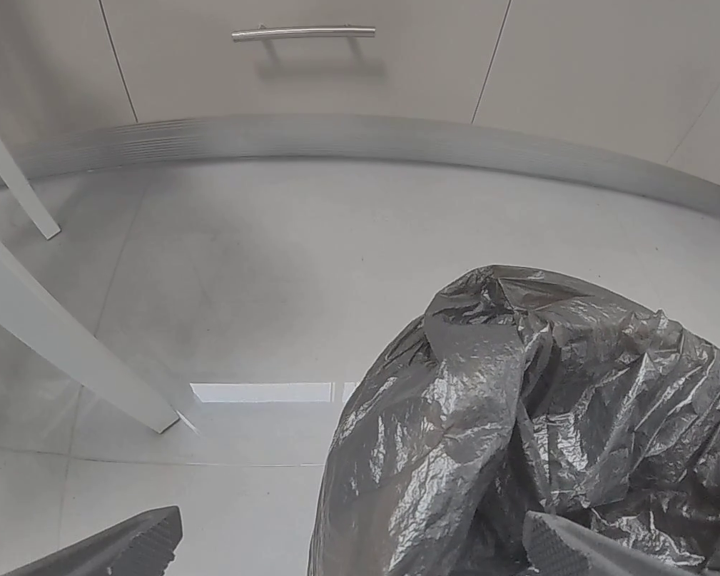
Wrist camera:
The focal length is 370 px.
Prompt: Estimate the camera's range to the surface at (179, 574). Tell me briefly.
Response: I'd estimate 9.7 inches.

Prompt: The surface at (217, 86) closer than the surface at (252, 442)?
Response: no

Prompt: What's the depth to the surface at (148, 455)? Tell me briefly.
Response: 12.0 inches, roughly.

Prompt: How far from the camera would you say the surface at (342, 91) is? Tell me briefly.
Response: 17.6 inches or so.

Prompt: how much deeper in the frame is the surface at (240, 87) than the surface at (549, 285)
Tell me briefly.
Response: 10.2 inches more distance.

